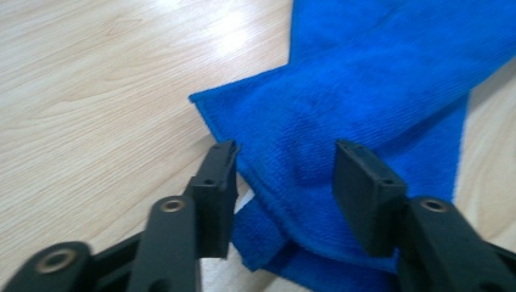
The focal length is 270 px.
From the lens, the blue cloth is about 5.7 inches away.
